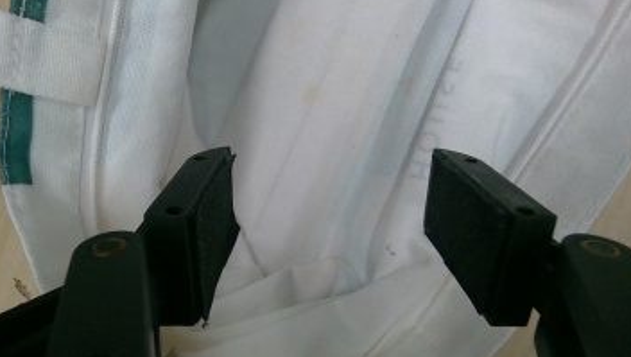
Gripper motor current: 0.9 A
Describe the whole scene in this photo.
Two black gripper fingers reach in over a mostly white fabric item with folds and stitched seams. The fabric has a bit of green along its left side and lies on a light tan surface.
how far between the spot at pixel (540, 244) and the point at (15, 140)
0.153 m
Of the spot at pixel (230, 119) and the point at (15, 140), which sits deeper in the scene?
the spot at pixel (230, 119)
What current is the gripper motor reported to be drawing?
The gripper motor is drawing 0.9 A.
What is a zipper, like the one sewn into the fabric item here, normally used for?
Opening and closing fabric
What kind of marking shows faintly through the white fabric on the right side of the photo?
Faint printed lettering
